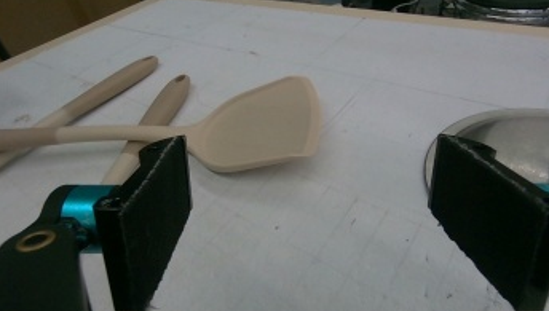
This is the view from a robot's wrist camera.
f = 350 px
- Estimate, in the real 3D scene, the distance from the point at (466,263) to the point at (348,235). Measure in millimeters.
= 59
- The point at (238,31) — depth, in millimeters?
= 446
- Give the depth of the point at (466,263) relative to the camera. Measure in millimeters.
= 171
